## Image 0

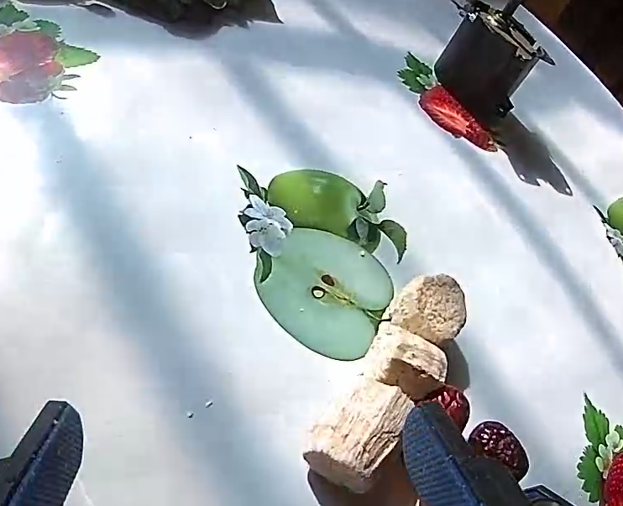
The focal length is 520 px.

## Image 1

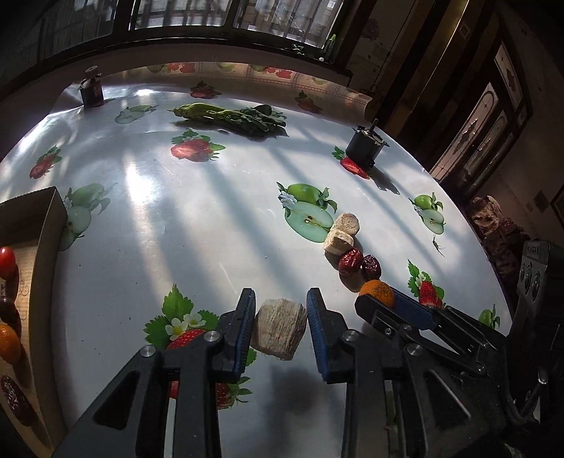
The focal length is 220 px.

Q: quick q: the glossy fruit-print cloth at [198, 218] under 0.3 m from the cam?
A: Yes
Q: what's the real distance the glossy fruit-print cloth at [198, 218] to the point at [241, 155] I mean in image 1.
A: Approx. 0.125 m
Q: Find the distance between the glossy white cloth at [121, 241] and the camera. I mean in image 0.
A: Approx. 0.171 m
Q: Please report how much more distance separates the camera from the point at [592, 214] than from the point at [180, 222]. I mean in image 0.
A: Approx. 0.137 m
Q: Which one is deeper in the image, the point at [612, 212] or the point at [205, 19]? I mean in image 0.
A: The point at [612, 212]
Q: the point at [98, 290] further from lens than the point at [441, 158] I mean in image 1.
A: No
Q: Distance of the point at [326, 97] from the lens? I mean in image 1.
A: Approx. 0.499 m
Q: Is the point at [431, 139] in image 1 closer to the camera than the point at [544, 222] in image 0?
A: No
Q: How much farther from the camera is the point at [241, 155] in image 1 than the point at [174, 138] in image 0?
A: 0.063 m
